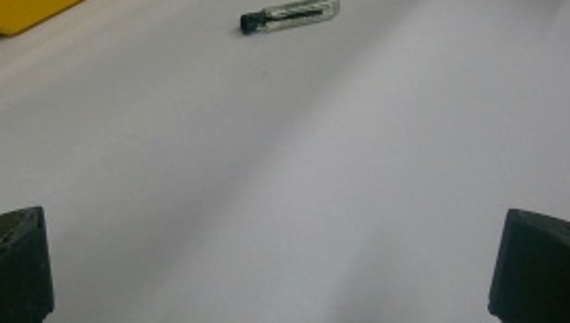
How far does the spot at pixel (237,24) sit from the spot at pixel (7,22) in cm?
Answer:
distance from the spot at pixel (7,22) to the spot at pixel (237,24) is roughly 10.2cm
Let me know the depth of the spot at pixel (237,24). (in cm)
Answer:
Along the camera's viewing axis, the spot at pixel (237,24) is 22.4cm out.
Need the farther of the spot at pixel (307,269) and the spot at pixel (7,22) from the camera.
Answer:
Of the two, the spot at pixel (307,269) and the spot at pixel (7,22), the farther is the spot at pixel (7,22).
